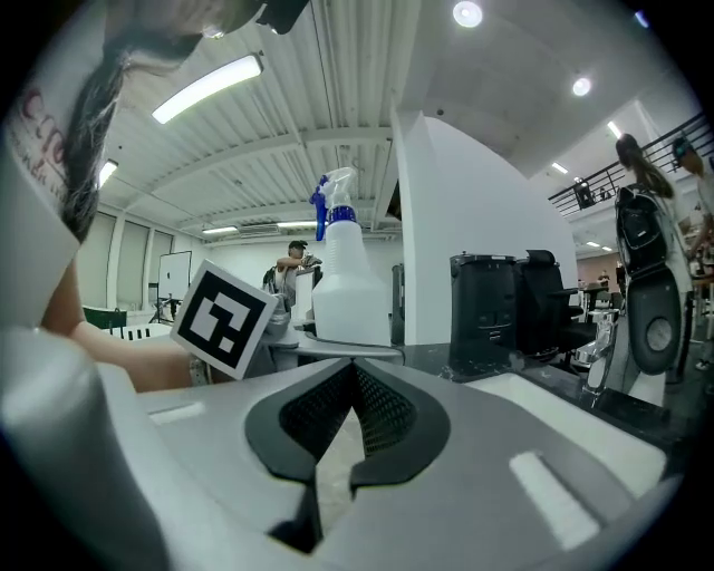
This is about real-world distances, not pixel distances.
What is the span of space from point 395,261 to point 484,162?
3.030 metres

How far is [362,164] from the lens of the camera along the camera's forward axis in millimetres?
2172

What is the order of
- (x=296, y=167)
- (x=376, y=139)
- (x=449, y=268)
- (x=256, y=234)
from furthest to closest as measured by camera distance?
(x=256, y=234) > (x=296, y=167) > (x=376, y=139) > (x=449, y=268)

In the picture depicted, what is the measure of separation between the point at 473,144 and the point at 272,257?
15.822ft

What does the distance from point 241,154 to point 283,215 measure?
6.737ft

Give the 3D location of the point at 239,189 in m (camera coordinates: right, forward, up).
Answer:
(-2.176, 2.489, 1.719)

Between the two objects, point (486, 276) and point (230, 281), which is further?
point (486, 276)

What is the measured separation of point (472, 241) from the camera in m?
1.581

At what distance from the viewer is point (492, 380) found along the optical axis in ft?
1.037

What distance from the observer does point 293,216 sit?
11.880 ft

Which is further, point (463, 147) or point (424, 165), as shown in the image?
point (463, 147)

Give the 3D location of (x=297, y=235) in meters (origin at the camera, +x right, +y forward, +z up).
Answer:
(-1.544, 4.102, 1.191)

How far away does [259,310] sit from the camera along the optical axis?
4.11 inches

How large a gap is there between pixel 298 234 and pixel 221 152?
8.713ft

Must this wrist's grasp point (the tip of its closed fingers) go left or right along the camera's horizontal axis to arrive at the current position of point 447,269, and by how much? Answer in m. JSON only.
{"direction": "right", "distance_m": 0.559}

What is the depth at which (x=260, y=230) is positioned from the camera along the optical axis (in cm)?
385.4

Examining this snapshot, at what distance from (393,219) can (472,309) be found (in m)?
2.960

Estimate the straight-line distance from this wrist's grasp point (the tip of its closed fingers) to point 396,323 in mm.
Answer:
2138

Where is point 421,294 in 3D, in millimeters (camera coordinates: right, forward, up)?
(370, 940, -75)

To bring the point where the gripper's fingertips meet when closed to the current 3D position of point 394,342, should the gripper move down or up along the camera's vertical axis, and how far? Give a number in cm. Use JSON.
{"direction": "down", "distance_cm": 78.0}

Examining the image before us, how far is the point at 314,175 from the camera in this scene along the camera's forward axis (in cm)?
232.4

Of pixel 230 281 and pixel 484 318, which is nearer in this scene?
pixel 230 281

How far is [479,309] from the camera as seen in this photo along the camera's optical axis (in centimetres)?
107.0

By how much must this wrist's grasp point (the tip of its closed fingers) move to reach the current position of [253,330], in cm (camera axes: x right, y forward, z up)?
(-6.4, -0.4, 2.0)

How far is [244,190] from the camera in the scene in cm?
256.4

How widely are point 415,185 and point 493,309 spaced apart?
1.039m

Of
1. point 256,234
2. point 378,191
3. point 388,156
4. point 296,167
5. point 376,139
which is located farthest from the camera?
point 256,234
